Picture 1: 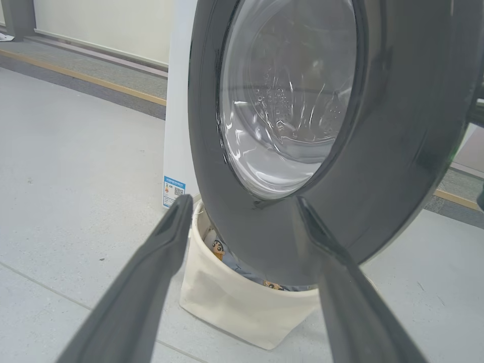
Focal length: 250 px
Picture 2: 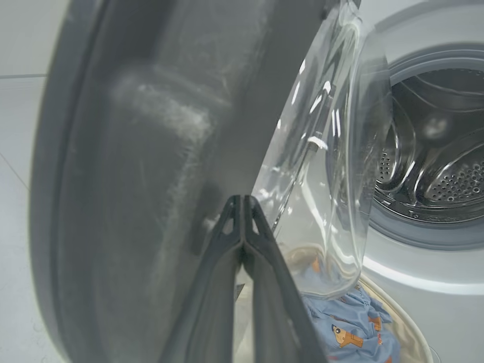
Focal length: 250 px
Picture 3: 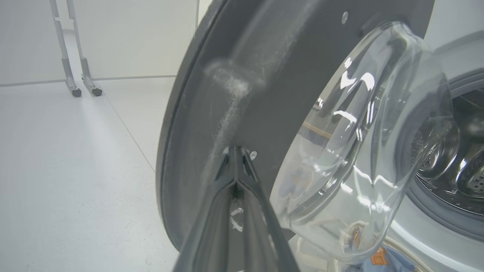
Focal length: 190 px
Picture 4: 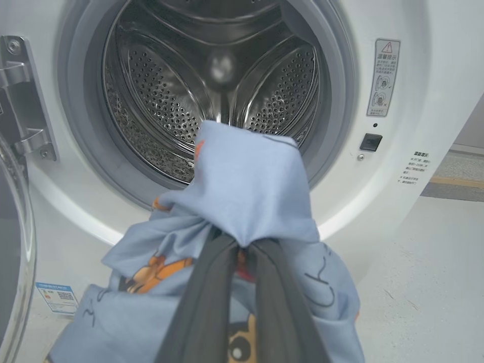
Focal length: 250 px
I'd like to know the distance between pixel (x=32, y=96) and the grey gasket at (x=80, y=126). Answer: They're about 5.2 cm apart.
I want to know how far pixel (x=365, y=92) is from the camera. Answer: Roughly 27.1 cm from the viewpoint.
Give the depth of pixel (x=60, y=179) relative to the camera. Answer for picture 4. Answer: Depth: 32.6 cm.
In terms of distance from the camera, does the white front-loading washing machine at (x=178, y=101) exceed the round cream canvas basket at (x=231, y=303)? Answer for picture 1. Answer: Yes
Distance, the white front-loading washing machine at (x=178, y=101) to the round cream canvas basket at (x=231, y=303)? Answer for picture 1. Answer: Best guess: 43.3 cm.
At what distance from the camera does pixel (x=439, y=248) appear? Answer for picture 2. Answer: About 42.8 cm.
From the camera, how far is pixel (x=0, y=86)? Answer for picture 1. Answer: I'd say 124.5 cm.
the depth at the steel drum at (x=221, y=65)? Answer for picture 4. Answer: 56.0 cm, roughly.
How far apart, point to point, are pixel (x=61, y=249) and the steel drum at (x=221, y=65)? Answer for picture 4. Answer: It's about 46.9 cm.
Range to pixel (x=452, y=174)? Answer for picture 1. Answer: It's roughly 124.7 cm from the lens.
